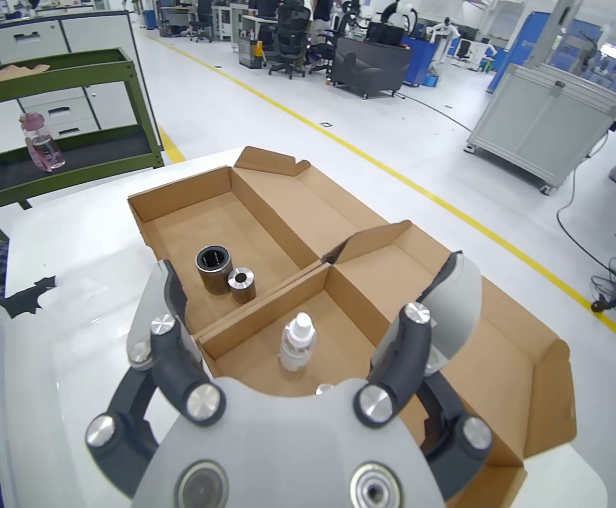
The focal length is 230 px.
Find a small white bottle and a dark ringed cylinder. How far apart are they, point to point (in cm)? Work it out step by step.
Small white bottle: at (298, 341), depth ≈ 23.4 cm
Dark ringed cylinder: at (214, 269), depth ≈ 32.8 cm
Offset in the image plane ≈ 13.6 cm
Depth offset = 32.8 - 23.4 = 9.4 cm
Distance = √(offset in the image plane² + depth offset²) = √(13.6² + 9.4²) = 16.5 cm
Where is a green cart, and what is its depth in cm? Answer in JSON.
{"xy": [96, 146], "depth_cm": 97.5}
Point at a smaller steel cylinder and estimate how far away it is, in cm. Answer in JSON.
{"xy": [241, 285], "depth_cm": 33.7}
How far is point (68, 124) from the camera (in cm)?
132.3
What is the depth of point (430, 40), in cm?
317.8
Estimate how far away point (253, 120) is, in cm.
216.9
